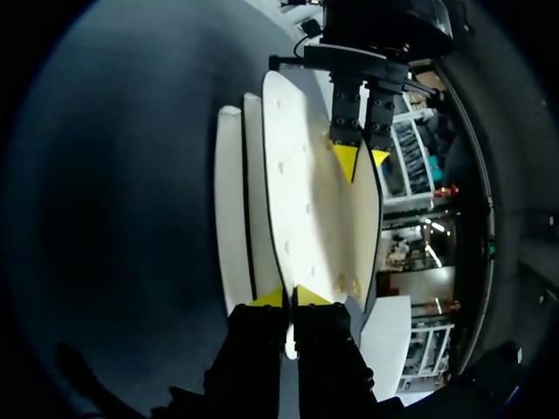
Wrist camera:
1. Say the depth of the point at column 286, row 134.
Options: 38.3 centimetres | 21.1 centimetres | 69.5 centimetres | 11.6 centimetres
11.6 centimetres
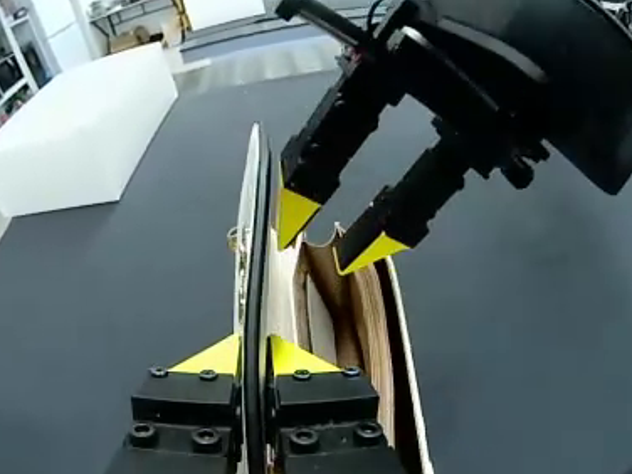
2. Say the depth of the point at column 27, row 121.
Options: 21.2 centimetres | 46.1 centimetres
46.1 centimetres
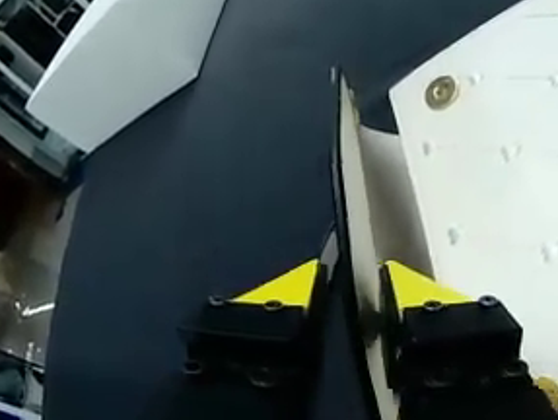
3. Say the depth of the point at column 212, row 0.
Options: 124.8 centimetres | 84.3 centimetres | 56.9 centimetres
56.9 centimetres
